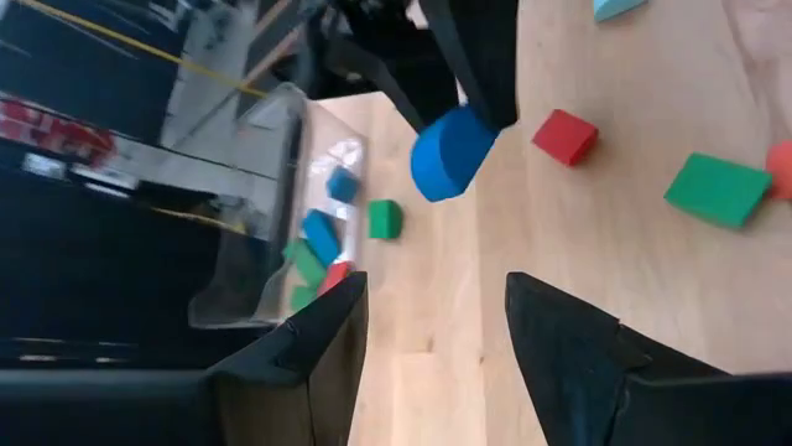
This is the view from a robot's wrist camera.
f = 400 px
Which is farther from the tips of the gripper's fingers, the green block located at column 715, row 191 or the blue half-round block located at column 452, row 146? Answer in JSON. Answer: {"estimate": "green block"}
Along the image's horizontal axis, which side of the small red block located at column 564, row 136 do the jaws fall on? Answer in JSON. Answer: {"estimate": "left"}
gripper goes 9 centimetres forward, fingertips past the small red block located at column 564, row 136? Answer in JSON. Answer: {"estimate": false}
